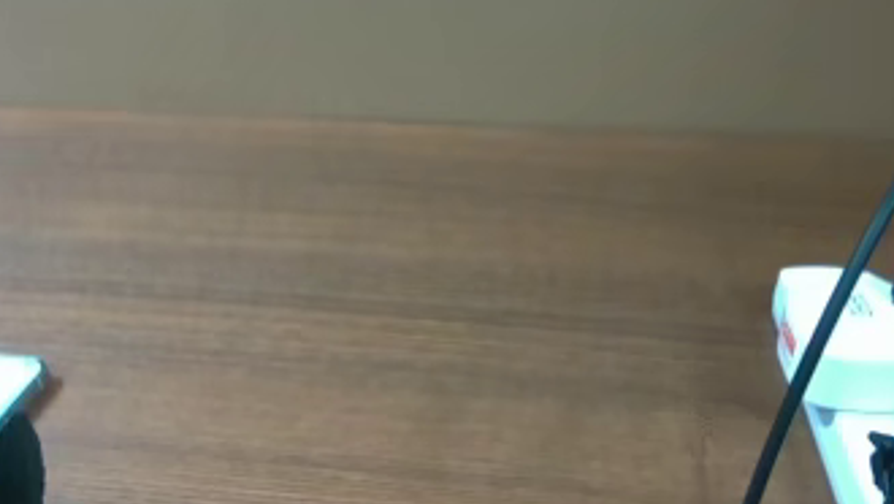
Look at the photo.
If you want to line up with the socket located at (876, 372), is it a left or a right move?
right
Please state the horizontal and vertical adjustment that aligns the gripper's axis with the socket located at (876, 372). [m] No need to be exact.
right 0.15, down 0.14
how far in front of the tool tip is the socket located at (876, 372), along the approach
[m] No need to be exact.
0.19
